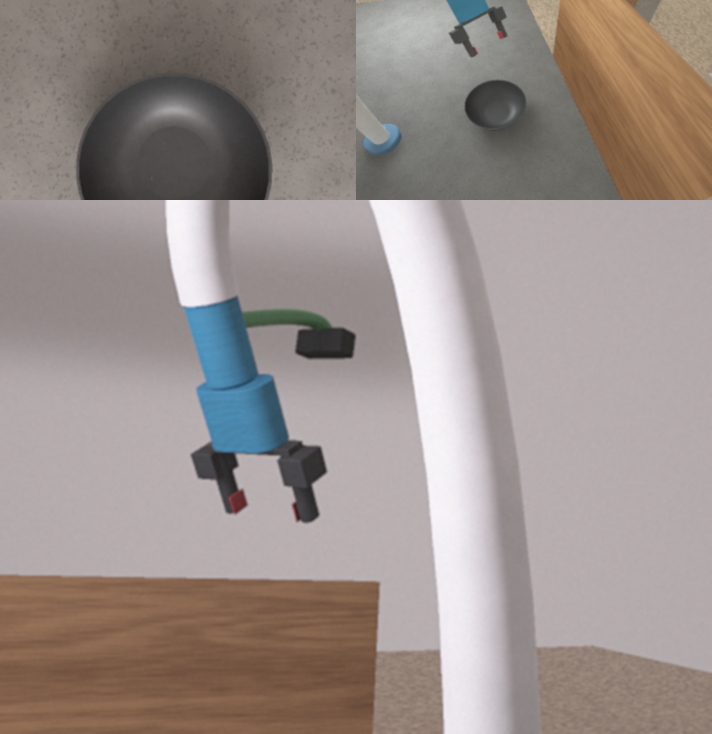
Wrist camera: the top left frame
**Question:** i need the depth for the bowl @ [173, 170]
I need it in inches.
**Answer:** about 16.2 inches

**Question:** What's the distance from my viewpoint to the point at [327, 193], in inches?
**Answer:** about 16.3 inches

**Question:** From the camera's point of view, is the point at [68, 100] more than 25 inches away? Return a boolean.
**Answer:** false

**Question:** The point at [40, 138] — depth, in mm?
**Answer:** about 417 millimeters

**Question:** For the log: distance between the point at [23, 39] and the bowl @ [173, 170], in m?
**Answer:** about 0.214 meters

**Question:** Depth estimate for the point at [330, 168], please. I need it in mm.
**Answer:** about 413 millimeters

